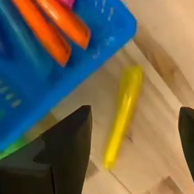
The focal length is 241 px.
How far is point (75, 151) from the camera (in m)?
0.076
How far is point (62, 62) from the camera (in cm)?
17.9
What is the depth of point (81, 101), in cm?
19.3
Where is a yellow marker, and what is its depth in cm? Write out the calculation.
Pixel: (123, 116)
Edges: (112, 169), (135, 65)
Size in pixels = sqrt((135 - 112)^2 + (169 - 65)^2) = 107 px
Physical size ≈ 8.7 cm
Depth = focal length * physical size / size in pixels = 241 * 8.7 / 107 = 19.6 cm
